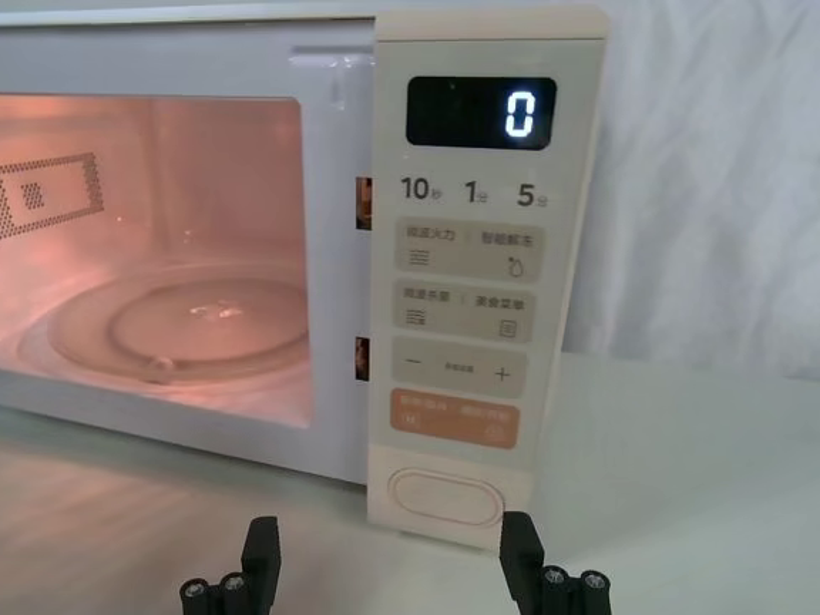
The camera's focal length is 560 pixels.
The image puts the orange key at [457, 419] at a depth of 10 inches.
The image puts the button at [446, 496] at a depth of 11 inches.
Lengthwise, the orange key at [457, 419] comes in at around 2 inches.
